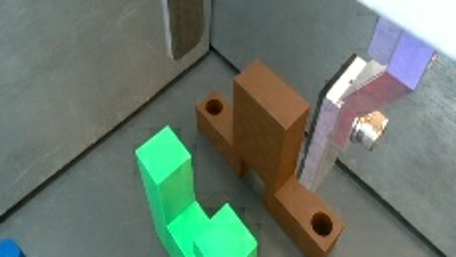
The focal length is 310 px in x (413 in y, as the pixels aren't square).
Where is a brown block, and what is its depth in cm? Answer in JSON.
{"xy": [269, 118], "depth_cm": 25.3}
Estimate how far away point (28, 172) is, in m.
0.322
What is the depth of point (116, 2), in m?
0.363
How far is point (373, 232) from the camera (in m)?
0.314
